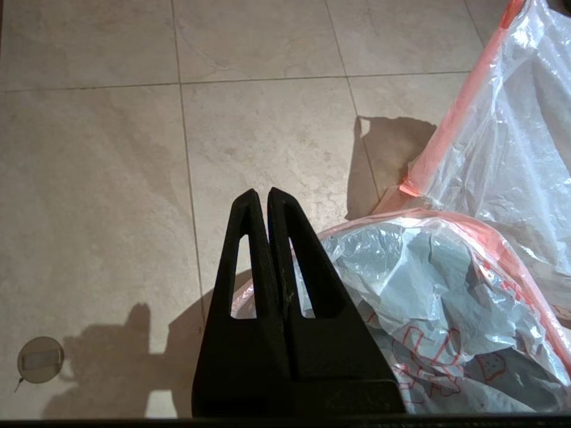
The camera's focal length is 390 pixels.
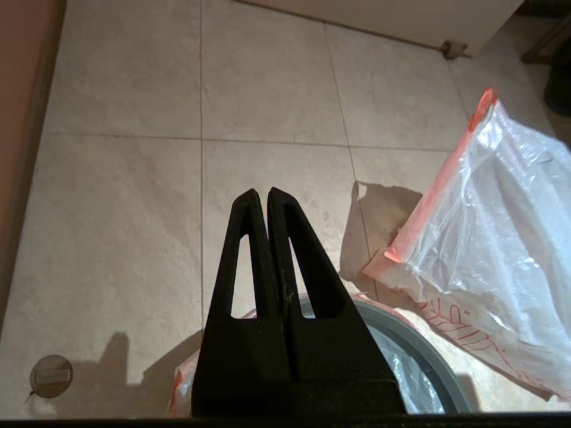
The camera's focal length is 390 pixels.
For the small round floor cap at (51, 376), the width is six centimetres.
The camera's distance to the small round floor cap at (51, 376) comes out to fifty-eight centimetres.
